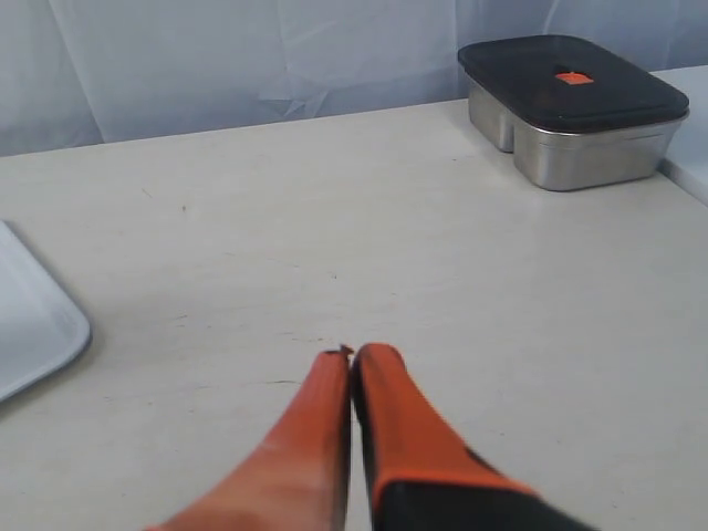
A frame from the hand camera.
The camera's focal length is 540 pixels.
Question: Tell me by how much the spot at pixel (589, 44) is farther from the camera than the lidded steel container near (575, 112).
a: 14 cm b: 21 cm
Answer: a

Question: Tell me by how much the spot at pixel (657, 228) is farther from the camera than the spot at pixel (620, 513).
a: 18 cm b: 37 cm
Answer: a

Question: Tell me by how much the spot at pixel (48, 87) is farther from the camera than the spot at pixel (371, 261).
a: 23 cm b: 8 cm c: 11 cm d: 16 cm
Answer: a

